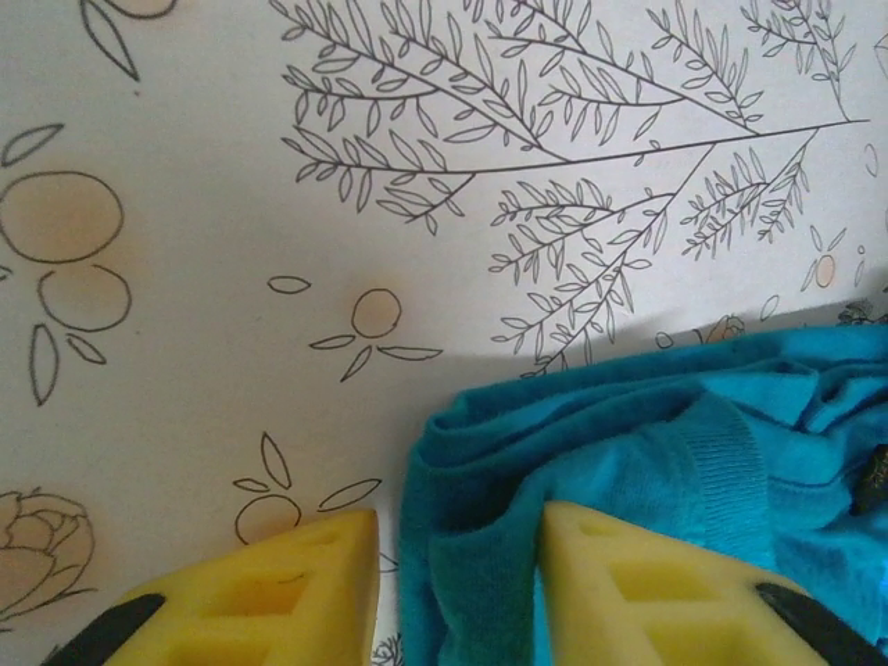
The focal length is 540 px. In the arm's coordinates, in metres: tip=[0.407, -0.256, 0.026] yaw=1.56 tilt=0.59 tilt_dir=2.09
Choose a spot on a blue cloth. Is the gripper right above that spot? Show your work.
Blue cloth: pixel (729, 447)
Spot straight below the gripper: (459, 531)
Offset right in the image: about 0.048 m
Offset up in the image: about 0.012 m
Image right, in the arm's axes = (cos(yaw), sin(yaw)) = (cos(1.56), sin(1.56)) = (0.011, 1.000)
Image up, in the arm's axes = (-sin(yaw), cos(yaw)) = (-1.000, 0.011)
Move = offset right * image right + offset up * image up = 0.048 * (0.011, 1.000) + 0.012 * (-1.000, 0.011) = (-0.011, 0.048) m
Target = tip + move = (0.407, -0.256) + (-0.011, 0.048) = (0.396, -0.208) m
Length of the move = sqrt((-0.011)^2 + 0.048^2) = 0.049 m
Lined up (within 0.02 m)? 0.049 >= 0.02, so no
